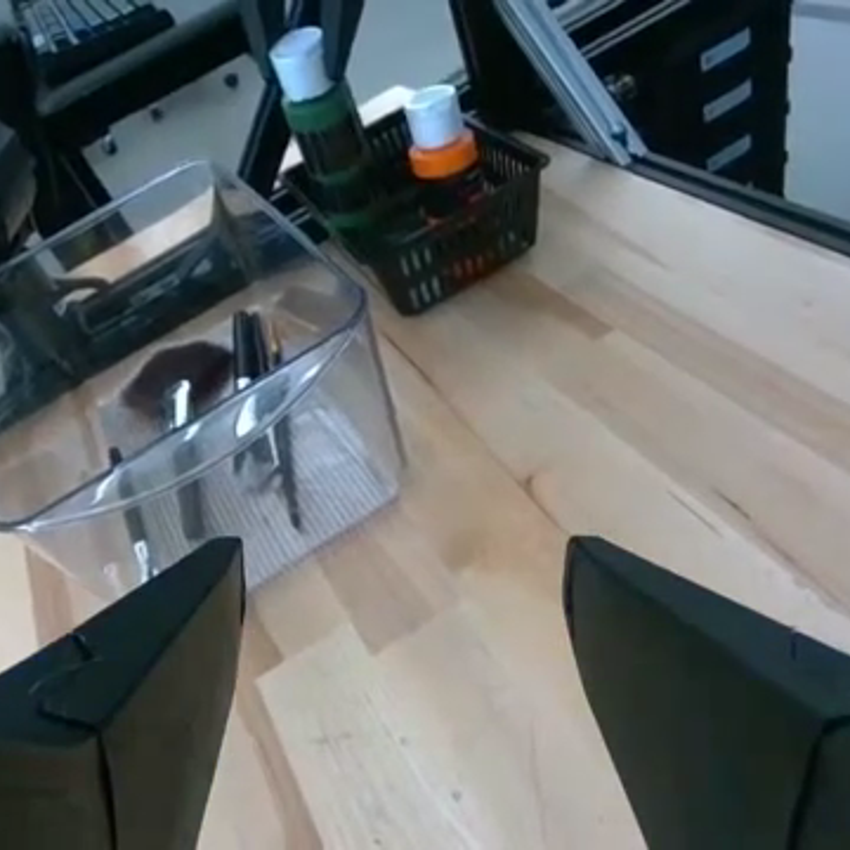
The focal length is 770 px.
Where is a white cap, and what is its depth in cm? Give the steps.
Position in the image: (433, 109)
Edges: (427, 89), (441, 146)
Apparent span = sqrt((441 - 427)^2 + (146 - 89)^2) = 59 px
Physical span: about 2.9 cm
Depth = focal length * physical span / apparent span = 770 * 2.9 / 59 = 37.8 cm
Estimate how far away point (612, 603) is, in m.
0.091
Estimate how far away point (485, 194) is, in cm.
39.3
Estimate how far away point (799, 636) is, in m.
0.075
